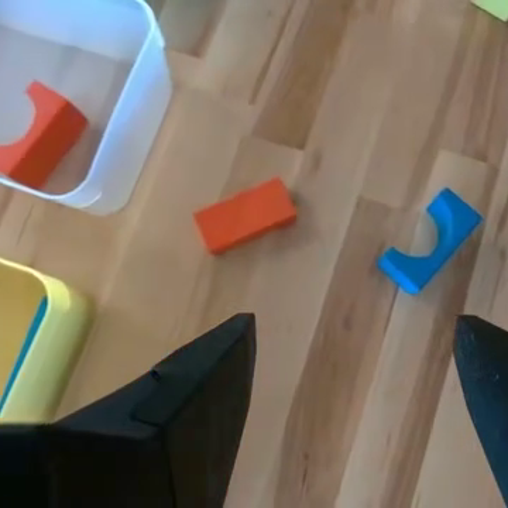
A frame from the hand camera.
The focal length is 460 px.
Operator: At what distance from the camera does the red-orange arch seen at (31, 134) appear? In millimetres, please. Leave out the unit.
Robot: 280
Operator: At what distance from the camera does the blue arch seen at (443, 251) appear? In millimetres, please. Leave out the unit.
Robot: 272
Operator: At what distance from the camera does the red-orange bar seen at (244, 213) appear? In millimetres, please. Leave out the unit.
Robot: 290
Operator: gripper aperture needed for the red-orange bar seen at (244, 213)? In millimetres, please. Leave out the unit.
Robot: 31
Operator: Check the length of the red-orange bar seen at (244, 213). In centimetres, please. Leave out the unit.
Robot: 6
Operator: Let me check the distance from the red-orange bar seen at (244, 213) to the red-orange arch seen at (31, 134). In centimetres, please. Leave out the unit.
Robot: 14
